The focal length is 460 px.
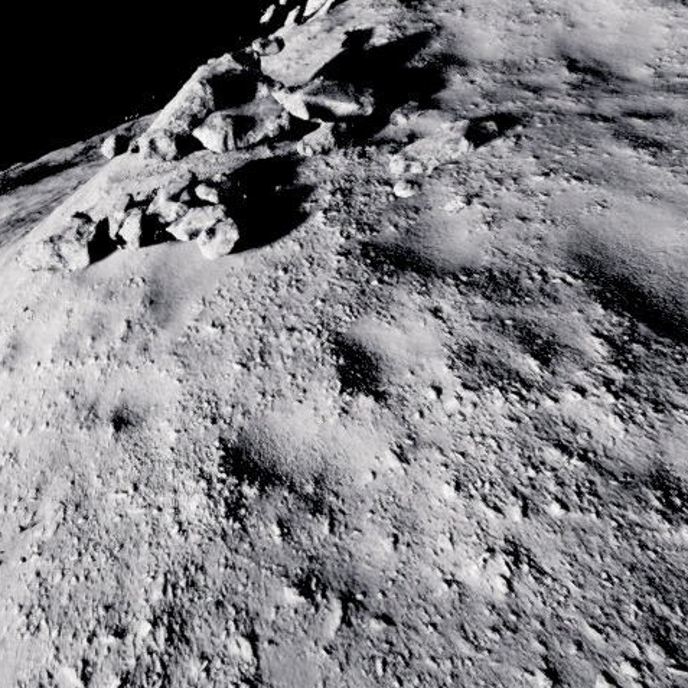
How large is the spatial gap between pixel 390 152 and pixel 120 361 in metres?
3.73

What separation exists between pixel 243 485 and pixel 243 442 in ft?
1.10

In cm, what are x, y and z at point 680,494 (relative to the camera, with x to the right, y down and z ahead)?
(168, 76, 249)

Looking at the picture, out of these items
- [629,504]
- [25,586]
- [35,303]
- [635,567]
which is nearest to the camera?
[635,567]

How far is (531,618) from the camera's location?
227cm

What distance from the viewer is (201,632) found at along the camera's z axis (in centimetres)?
245

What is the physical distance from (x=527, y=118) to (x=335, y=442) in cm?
435

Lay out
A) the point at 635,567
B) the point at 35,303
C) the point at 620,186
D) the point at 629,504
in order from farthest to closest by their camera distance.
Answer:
the point at 35,303, the point at 620,186, the point at 629,504, the point at 635,567

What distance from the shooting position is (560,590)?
7.61ft

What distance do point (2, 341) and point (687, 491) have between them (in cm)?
648

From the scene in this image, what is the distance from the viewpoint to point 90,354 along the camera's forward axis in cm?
445

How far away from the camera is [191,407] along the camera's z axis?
3590 millimetres

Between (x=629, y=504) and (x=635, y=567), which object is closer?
(x=635, y=567)

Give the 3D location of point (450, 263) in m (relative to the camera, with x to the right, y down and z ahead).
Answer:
(0.87, -0.67, 3.96)

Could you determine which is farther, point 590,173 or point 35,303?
point 35,303

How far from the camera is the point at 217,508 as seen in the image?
298 centimetres

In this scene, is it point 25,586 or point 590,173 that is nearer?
point 25,586

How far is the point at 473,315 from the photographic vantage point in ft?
11.6

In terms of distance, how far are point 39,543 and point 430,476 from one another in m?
2.82

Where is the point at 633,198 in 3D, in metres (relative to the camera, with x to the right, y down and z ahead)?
(2.32, -1.18, 3.97)

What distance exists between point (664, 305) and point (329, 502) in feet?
8.33

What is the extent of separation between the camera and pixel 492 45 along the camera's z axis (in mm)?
6693

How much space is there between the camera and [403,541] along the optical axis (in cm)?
261
